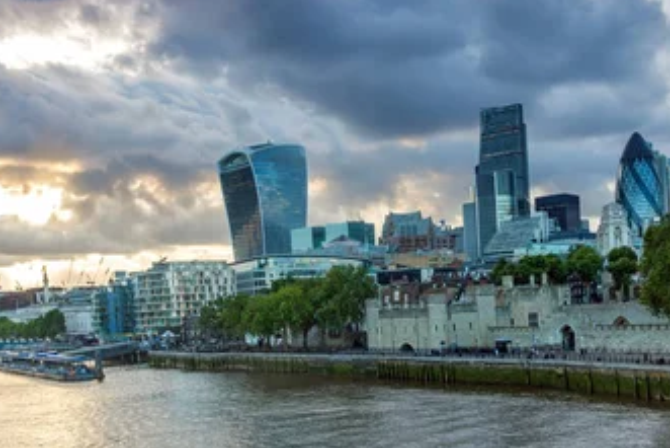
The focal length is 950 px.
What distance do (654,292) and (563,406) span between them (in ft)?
44.4

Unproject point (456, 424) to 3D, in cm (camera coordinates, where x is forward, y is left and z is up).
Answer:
(6346, -813, -1336)

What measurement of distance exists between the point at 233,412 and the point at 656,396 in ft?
113

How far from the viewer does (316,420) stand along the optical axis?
71.1m

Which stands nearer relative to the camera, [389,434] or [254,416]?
[389,434]

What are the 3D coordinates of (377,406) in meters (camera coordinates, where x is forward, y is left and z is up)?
(78.12, -3.52, -14.90)

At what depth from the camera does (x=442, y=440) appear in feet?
187

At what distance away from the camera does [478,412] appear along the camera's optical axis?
69523mm

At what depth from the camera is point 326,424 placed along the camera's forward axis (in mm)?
68285

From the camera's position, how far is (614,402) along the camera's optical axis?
71355mm

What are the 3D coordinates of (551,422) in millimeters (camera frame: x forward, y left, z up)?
(61609, -14125, -12913)

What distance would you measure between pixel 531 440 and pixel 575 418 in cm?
987

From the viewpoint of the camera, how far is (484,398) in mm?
79655

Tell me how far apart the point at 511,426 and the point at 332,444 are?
11.6 m

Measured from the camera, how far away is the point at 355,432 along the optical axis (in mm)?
62783

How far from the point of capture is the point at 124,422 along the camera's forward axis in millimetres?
78640

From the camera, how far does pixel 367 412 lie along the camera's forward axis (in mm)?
74089

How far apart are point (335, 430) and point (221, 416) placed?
16458 mm

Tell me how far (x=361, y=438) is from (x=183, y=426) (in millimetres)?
18661
